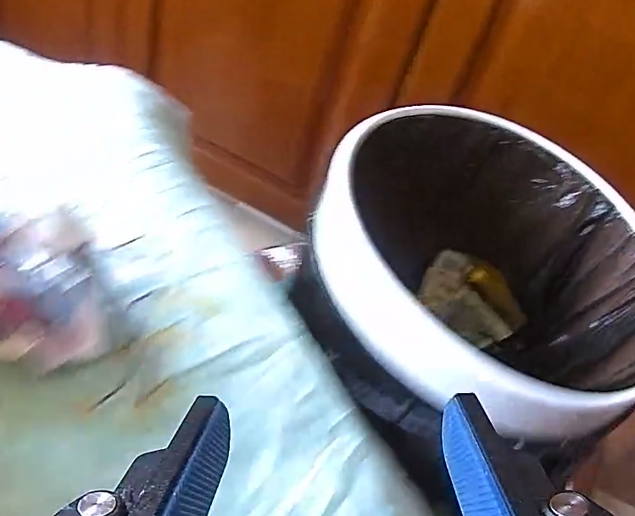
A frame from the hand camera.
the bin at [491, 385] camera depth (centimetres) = 18.1
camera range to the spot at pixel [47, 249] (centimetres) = 15.8
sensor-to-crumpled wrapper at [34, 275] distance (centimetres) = 15.6
